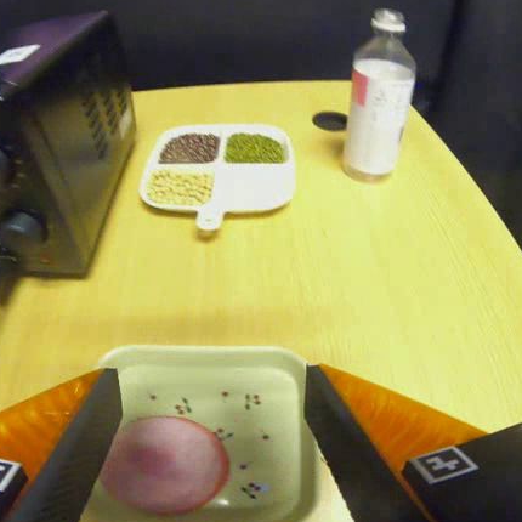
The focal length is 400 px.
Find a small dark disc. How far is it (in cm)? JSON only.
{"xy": [329, 120], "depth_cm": 47.7}
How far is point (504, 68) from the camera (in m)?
0.587
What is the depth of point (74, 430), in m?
0.094
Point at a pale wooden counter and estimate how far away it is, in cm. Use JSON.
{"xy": [390, 283], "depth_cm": 28.8}
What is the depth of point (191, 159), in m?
0.419
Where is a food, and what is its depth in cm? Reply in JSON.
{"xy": [164, 465], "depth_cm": 18.7}
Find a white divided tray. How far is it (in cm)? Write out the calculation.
Location: (256, 183)
Edge pixels: (143, 177), (295, 177)
Size in pixels = 295 - 143 = 152 px
Real size ≈ 15.4 cm
Distance = focal length · real size / size in pixels = 400 · 15.4 / 152 = 40.5 cm
